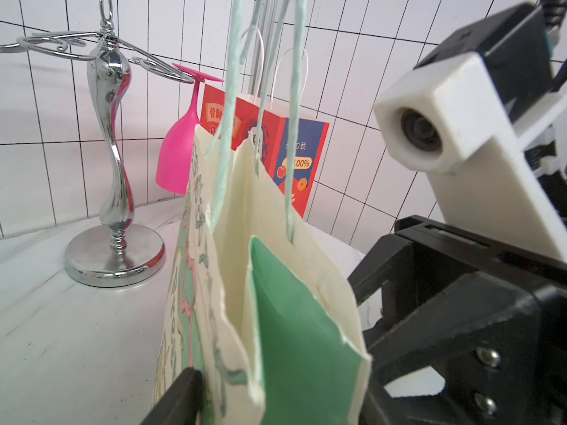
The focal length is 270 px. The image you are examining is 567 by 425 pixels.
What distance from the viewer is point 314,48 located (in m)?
0.676

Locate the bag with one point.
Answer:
(303,357)

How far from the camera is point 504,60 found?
0.093 meters

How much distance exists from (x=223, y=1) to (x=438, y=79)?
67.8 cm

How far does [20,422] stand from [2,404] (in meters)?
0.028

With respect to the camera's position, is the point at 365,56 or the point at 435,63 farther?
the point at 365,56

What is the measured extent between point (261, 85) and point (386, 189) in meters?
0.423

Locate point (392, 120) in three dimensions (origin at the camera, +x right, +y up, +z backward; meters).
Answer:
(0.042, 0.033, -0.110)

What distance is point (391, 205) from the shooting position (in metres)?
0.654

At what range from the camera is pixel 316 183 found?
745 millimetres

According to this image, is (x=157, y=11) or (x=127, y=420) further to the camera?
(x=157, y=11)

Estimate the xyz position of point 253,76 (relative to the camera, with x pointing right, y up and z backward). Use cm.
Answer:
(-8.2, 34.0, -73.9)

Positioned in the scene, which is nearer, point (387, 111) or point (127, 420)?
point (387, 111)

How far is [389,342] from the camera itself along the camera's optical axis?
101 mm

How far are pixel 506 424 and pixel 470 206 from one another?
0.261 feet

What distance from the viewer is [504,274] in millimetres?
105

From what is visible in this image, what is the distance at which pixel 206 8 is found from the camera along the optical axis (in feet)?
1.926

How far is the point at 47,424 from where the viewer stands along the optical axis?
0.226 m
